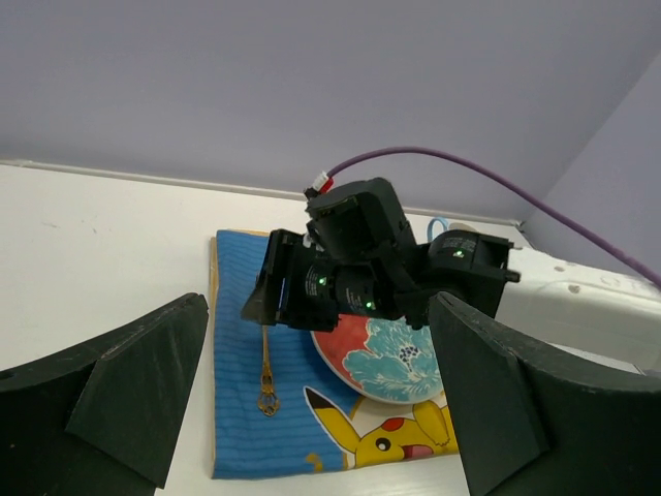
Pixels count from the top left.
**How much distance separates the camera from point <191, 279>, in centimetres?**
From the lens, point <191, 279> is about 56.0 cm away.

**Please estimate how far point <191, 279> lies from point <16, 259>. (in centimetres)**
distance from point <191, 279> to point <16, 259> is roughly 20.8 cm

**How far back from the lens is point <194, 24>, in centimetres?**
Looking through the camera, point <194, 24> is about 57.5 cm away.

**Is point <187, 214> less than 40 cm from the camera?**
No

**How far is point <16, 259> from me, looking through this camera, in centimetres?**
Measured from the camera, point <16, 259> is 49.4 cm away.

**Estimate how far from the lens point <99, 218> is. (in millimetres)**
From where the picture was taken, point <99, 218> is about 592 mm away.

